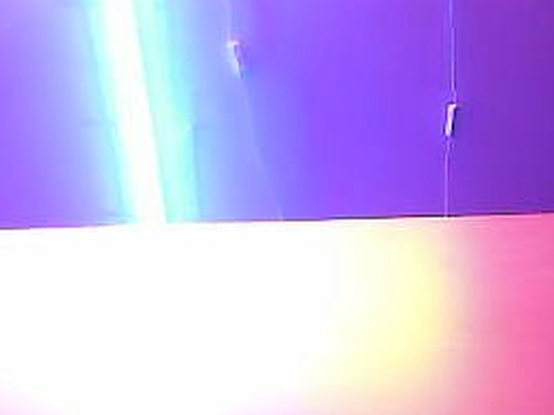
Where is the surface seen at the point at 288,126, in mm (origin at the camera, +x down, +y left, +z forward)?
(-160, -25, 1970)

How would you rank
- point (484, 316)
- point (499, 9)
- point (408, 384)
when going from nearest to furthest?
point (408, 384) < point (484, 316) < point (499, 9)

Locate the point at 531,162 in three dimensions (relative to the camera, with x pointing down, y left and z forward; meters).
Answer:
(-0.089, -0.499, 1.886)

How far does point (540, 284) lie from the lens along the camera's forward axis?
597 millimetres

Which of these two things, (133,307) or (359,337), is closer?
(359,337)

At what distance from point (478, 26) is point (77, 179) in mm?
870

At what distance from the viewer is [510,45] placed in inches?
72.17

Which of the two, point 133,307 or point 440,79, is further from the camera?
point 440,79

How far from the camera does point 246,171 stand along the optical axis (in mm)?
2020

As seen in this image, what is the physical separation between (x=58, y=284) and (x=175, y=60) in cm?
133.9

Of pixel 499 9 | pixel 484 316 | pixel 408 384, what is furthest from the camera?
pixel 499 9

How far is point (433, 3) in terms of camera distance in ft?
6.045

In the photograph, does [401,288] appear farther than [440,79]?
No

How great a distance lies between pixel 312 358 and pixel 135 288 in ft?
0.562

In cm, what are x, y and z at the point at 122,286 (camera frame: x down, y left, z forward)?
(5.3, 10.3, 66.1)

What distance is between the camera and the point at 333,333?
22.04 inches

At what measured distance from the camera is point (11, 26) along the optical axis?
1.992 m

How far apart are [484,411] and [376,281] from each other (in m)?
0.181

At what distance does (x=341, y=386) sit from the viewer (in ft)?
1.630

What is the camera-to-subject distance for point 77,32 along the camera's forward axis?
1.975 metres

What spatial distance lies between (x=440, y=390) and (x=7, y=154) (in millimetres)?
1730

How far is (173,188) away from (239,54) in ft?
1.031

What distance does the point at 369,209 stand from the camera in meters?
1.992
